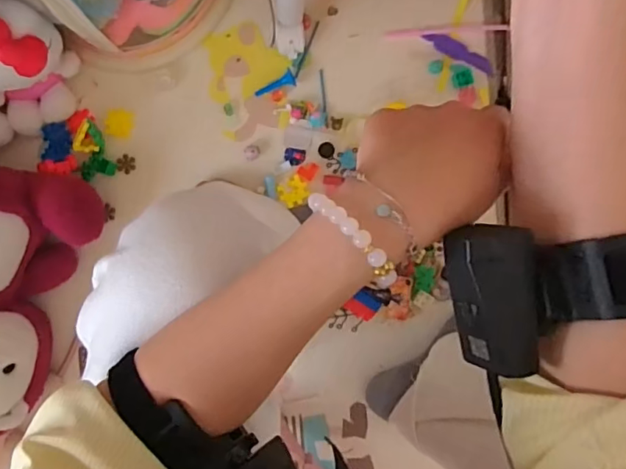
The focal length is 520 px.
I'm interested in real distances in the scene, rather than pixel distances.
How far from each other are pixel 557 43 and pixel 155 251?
228mm

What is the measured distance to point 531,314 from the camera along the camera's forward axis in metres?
0.264

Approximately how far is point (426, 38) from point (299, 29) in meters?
0.169

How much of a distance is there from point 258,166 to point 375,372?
0.326m

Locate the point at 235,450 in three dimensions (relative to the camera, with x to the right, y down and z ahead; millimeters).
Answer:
(-43, 115, 273)

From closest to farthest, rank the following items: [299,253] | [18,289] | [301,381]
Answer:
1. [299,253]
2. [18,289]
3. [301,381]

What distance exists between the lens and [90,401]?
0.824 ft

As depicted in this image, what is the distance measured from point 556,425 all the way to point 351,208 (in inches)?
5.02

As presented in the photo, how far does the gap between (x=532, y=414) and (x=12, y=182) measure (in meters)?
0.579

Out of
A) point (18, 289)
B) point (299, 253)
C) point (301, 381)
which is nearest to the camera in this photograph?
point (299, 253)

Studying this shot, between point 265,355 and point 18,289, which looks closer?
point 265,355

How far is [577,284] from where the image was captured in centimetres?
26.2

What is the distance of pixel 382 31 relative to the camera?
2.362ft

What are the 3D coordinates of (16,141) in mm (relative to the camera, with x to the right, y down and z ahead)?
(-420, -133, 662)

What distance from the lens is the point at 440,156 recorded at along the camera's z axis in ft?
0.886

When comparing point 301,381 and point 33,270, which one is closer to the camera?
point 33,270

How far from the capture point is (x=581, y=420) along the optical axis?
24.3 centimetres

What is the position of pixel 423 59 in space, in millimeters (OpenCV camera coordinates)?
(135, -231, 724)

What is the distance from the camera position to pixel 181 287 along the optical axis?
28.9 centimetres

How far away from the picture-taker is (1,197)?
569 millimetres

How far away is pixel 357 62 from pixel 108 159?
14.55 inches

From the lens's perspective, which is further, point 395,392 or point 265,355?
point 395,392

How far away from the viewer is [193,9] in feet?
2.168
